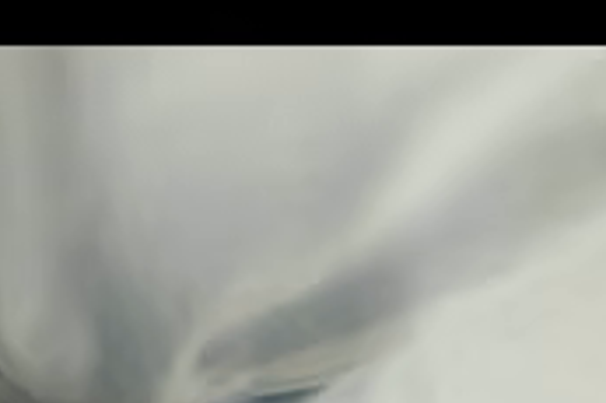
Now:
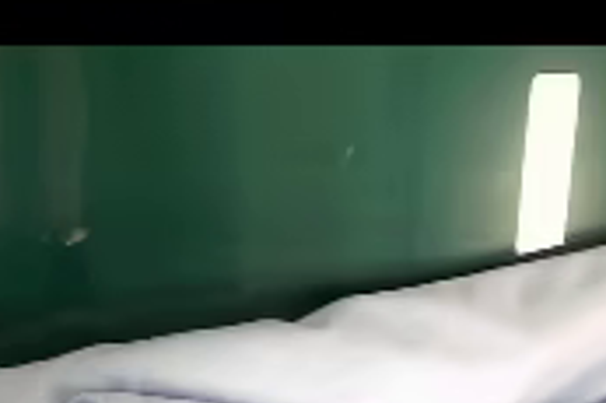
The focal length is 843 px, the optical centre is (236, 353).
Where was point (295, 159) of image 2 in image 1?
out of view
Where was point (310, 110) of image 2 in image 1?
out of view
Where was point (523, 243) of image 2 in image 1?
out of view
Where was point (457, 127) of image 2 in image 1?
out of view
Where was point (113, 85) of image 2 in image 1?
out of view
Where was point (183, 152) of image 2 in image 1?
out of view
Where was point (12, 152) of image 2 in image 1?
out of view
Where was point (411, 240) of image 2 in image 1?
out of view
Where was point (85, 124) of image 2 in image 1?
out of view
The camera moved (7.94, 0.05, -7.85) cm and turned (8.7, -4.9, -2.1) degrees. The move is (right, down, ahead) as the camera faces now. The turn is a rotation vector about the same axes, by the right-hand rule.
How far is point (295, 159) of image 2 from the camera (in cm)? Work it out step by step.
Same point in image 1: out of view, so can't triangulate
Depth ≈ 29.1 cm
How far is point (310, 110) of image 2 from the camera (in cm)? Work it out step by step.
Same point in image 1: out of view, so can't triangulate
Depth ≈ 28.7 cm
